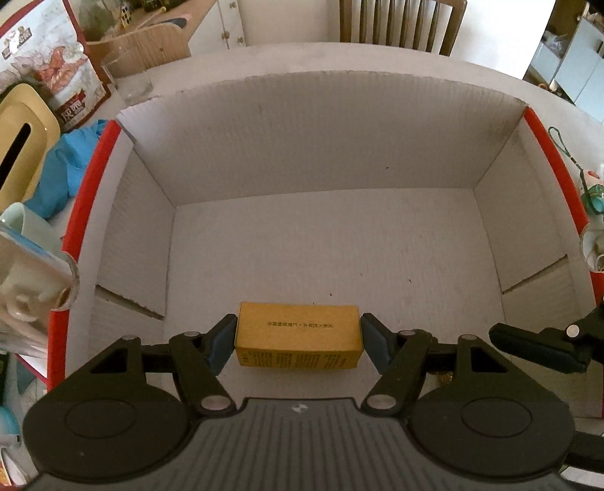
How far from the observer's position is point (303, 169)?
0.198 m

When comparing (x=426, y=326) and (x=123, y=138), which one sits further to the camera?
(x=426, y=326)

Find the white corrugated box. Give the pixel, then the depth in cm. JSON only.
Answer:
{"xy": [321, 125], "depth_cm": 16.1}

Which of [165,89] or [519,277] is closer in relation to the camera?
[519,277]

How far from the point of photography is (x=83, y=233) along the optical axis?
0.108m

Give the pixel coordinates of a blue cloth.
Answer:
(62, 166)

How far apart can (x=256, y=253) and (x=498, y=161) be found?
203 millimetres

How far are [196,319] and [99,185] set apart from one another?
0.113m

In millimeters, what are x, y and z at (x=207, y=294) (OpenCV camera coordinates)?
(-67, 30, 196)

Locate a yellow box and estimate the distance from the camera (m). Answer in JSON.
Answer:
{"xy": [298, 334], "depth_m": 0.140}

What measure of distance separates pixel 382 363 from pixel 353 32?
3.253ft

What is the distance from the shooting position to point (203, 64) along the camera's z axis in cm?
31.8

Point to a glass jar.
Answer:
(26, 286)

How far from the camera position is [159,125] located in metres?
0.146

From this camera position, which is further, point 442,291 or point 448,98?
point 442,291

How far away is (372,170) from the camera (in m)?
0.201

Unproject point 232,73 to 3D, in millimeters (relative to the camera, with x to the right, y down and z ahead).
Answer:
(-85, -227, 301)

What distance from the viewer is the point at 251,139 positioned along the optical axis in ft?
0.553

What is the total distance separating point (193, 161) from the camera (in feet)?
0.587

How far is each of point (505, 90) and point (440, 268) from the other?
33.9 centimetres

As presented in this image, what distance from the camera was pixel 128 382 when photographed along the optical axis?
6.1cm
